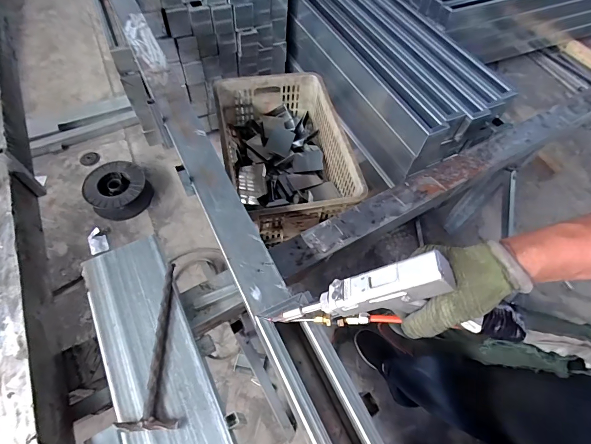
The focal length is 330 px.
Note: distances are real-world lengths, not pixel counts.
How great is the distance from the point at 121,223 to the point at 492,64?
8.182 feet

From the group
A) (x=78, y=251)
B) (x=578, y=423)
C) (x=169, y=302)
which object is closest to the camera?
(x=578, y=423)

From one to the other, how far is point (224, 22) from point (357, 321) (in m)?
1.266

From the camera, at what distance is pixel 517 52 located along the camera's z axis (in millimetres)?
2218

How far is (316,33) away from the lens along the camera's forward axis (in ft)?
4.341

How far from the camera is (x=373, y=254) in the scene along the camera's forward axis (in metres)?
1.478

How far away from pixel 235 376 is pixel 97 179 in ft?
3.308

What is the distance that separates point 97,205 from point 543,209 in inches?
84.76

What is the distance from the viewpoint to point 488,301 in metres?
0.336

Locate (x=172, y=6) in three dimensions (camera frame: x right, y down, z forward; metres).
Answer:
(-0.436, -0.763, 1.174)

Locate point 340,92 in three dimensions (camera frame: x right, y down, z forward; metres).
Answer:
(0.183, -0.526, 1.341)

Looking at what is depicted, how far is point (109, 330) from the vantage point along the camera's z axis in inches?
23.01

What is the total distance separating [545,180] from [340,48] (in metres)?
1.367

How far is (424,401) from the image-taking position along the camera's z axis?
3.139 feet

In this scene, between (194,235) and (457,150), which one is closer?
(457,150)

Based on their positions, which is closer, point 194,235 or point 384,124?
point 384,124

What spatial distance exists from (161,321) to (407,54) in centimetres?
111.1

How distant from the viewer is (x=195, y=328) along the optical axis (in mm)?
659

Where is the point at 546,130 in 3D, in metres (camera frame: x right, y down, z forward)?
(0.763, -0.277, 1.003)

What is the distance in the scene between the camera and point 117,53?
3.946ft

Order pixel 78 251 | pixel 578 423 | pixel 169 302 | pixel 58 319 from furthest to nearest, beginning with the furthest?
pixel 78 251
pixel 58 319
pixel 169 302
pixel 578 423

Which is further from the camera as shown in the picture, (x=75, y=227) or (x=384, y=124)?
(x=75, y=227)

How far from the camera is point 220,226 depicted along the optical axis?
66.3 cm
